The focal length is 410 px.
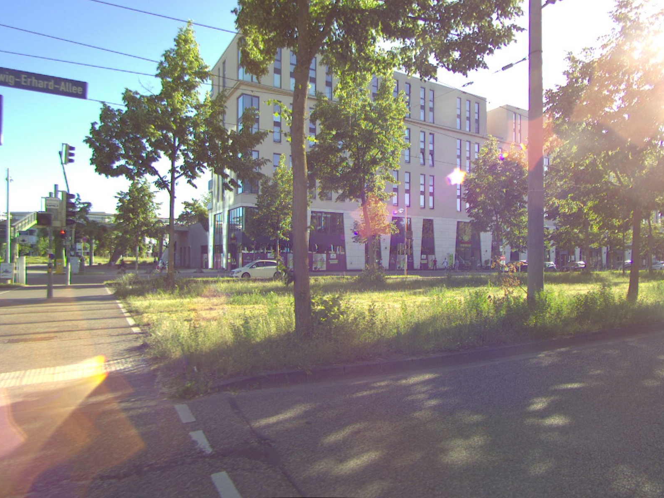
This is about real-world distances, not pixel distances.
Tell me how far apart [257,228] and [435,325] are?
82.8ft

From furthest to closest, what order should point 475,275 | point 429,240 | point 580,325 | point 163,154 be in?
1. point 429,240
2. point 475,275
3. point 163,154
4. point 580,325

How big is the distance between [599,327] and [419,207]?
4994 centimetres

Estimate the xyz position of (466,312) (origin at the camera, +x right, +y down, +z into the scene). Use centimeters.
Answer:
(252, 115, 785)

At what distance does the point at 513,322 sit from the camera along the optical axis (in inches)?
273

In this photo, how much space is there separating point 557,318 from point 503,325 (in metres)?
1.08

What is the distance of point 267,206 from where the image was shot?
29.2 metres

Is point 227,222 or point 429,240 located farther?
point 429,240

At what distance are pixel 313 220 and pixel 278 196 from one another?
1005 inches

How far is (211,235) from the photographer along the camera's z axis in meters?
51.9

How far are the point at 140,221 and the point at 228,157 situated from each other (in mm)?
12795

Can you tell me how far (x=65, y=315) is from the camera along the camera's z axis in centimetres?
868

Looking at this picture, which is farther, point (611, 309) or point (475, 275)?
point (475, 275)

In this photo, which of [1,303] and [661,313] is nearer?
[661,313]

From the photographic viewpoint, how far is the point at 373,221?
118ft

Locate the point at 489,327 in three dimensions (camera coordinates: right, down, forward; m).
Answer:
(2.54, 1.22, 6.73)

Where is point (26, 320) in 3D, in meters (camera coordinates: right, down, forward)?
(-6.11, 1.37, 7.86)

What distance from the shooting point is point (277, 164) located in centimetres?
3096

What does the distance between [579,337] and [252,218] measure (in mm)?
25701

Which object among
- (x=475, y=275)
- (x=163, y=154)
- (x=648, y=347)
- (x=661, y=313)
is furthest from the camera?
(x=475, y=275)

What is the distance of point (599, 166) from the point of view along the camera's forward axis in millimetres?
10894

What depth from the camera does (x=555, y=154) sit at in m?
11.8

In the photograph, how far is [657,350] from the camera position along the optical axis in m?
6.74
